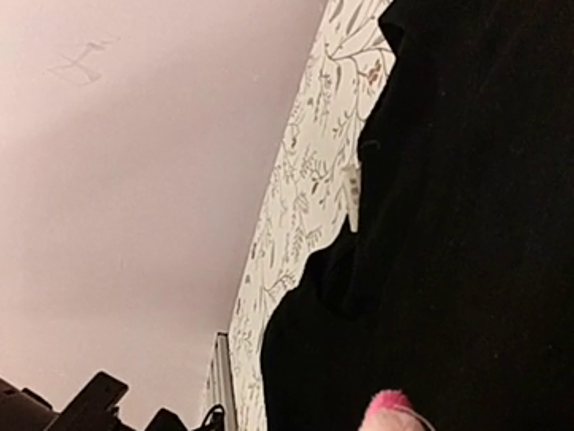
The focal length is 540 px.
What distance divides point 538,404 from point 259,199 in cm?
47.3

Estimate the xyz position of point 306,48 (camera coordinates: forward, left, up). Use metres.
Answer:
(0.523, -0.016, 0.165)

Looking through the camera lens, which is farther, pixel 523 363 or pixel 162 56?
pixel 162 56

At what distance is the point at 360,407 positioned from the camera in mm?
204

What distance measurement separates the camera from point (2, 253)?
566 mm

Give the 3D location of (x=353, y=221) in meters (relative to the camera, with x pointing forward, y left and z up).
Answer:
(0.254, -0.031, -0.003)

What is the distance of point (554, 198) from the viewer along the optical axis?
0.410 feet

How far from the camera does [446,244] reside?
17.0 cm

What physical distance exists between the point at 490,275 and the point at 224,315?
0.511 metres

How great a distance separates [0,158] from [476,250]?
0.526 meters

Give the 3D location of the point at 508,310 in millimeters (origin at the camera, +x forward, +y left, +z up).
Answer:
(134, -58, -25)

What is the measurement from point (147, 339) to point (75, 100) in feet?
0.945

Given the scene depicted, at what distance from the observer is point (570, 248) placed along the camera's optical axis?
116mm

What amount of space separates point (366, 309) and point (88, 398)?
117 mm

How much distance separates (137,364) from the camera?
25.23 inches

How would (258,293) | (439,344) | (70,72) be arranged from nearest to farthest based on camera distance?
(439,344)
(258,293)
(70,72)

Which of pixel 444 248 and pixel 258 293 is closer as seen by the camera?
pixel 444 248

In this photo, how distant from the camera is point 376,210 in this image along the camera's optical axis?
220 mm

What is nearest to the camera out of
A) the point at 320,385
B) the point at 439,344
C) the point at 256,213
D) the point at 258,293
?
the point at 439,344

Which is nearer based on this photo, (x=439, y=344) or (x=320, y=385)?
(x=439, y=344)

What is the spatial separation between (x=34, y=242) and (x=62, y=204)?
5.9cm

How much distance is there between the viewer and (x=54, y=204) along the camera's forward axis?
553mm

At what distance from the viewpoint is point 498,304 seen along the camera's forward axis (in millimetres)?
138
